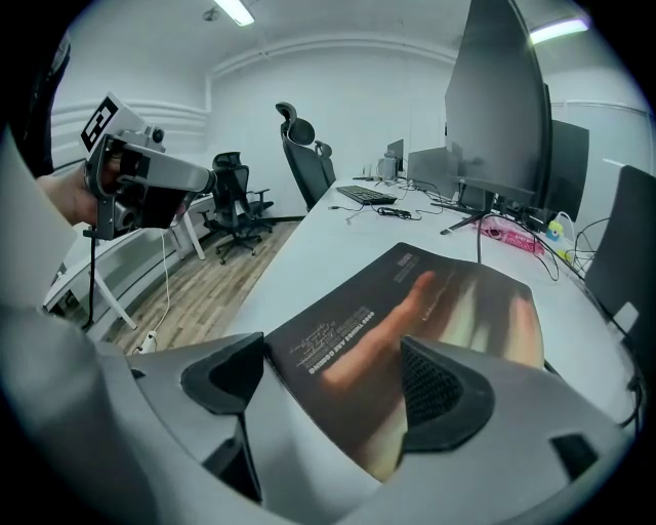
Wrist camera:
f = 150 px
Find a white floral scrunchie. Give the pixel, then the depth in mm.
The camera can't see the white floral scrunchie from here.

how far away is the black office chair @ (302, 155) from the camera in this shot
About 556 millimetres from the camera.

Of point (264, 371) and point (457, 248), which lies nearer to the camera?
Point (264, 371), it seems.

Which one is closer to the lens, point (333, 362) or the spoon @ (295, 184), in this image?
I don't see the spoon anywhere in the frame.

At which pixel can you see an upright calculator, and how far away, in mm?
I can't spot any upright calculator.

